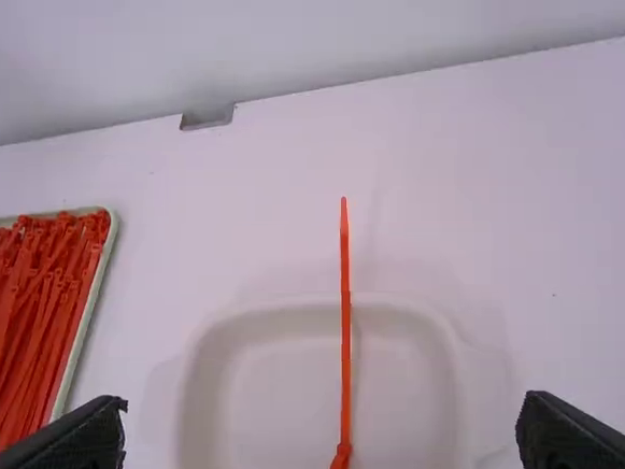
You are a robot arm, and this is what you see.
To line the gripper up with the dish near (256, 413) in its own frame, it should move 0.049 metres to the left and 0.161 metres down.
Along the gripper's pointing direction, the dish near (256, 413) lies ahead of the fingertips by 0.159 metres.
